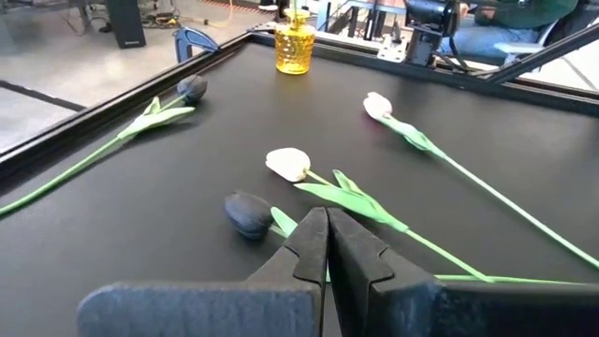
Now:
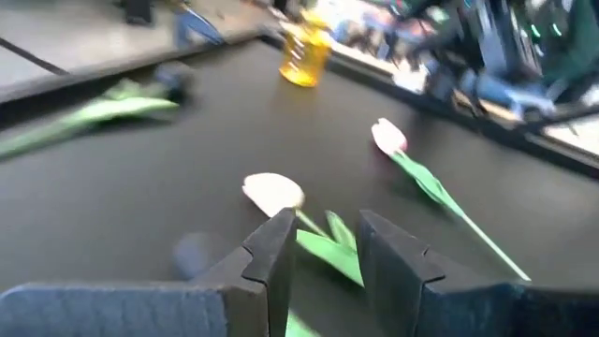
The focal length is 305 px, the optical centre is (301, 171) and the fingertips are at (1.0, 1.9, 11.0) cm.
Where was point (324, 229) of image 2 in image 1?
[331, 181]
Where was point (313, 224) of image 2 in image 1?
[321, 178]
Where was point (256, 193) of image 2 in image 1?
[275, 165]
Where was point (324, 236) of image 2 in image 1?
[330, 185]
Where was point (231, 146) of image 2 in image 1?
[247, 133]
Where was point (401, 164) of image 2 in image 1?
[389, 125]
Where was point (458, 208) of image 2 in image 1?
[441, 152]
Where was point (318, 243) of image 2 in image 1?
[326, 191]
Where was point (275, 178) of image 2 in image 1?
[289, 151]
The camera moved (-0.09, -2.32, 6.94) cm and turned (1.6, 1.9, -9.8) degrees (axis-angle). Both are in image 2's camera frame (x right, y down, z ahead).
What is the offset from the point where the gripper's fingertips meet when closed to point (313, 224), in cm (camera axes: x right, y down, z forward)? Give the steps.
In image 1: (321, 178)
Lens distortion: small
With the camera's turn undone = (321, 178) rotated by (-1.6, -1.9, 9.8) degrees = (309, 189)
Disparity in y = 189 - 224 = -35 px
Pixels from centre = 189 - 171 = 18 px
Depth = (focal length * move down - pixels from centre * move ahead) / disparity = (305 * (-2.32) - 18 * 6.94) / (-35) = (-707.6 - 124.92) / (-35) = -832.52 / (-35) = 23.8 cm
Right of the camera = (x - centre x) * depth / focal length = (313 - 301) * 23.8 / 305 = 0.9 cm
Down from the camera = (y - centre y) * depth / focal length = (224 - 171) * 23.8 / 305 = 4.1 cm
From the fingertips = (right, down, depth) - fingertips = (0.9, 4.1, 23.8) - (1.0, 1.9, 11.0) = (-0.1, 2.2, 12.8) cm
If I closed now, would that point be between the fingertips? no
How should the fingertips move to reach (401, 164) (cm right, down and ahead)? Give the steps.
In image 1: (389, 125)
Lens distortion: small
With the camera's turn undone = (389, 125) rotated by (-1.6, -1.9, 9.8) degrees = (384, 149)
Disparity in x = 384 - 401 = -17 px
Pixels from centre = 384 - 301 = 83 px
Depth = (focal length * move right - pixels from centre * move ahead) / disparity = (305 * (-0.09) - 83 * 6.94) / (-17) = (-27.45 - 576.02) / (-17) = -603.47 / (-17) = 35.5 cm
Right of the camera = (x - centre x) * depth / focal length = (401 - 301) * 35.5 / 305 = 11.6 cm
Down from the camera = (y - centre y) * depth / focal length = (164 - 171) * 35.5 / 305 = -0.8 cm
From the fingertips = (right, down, depth) - fingertips = (11.6, -0.8, 35.5) - (1.0, 1.9, 11.0) = (10.6, -2.7, 24.5) cm
If I closed now, would that point be between the fingertips? no
